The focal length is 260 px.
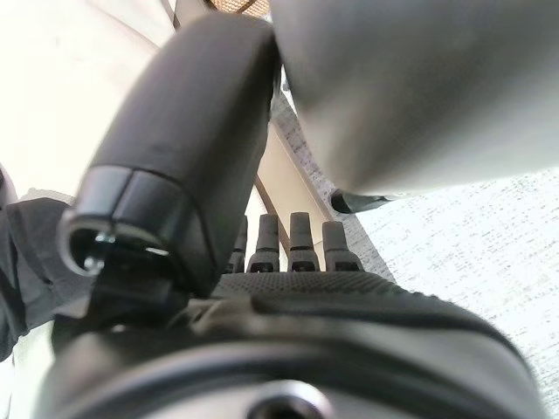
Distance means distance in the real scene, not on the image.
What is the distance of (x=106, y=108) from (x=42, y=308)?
209 millimetres

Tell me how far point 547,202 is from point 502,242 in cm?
11.1

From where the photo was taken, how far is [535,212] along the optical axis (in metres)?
0.53

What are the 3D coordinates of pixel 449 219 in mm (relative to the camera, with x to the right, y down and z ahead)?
(413, 26, 575)

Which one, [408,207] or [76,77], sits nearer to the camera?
[76,77]

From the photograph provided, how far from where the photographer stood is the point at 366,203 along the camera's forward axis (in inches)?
24.16

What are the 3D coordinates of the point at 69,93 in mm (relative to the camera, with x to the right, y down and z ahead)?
(-204, -122, 284)

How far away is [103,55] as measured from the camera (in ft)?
1.00

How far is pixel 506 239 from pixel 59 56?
0.81 metres

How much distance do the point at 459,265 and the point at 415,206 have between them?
0.15 m

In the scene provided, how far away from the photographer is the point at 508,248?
0.54m

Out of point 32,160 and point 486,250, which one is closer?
point 32,160

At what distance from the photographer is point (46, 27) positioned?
0.30 metres

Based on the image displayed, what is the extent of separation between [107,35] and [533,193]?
78.4cm

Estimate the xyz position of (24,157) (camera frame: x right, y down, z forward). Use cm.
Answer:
(-24.5, -5.2, 27.4)

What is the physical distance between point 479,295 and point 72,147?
2.505 ft

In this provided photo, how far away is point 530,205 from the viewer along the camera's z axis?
1.734ft

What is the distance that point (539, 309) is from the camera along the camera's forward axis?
1.735 feet

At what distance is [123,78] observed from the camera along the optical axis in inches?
11.93

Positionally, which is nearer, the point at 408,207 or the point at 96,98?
the point at 96,98

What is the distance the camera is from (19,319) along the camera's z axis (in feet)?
0.82
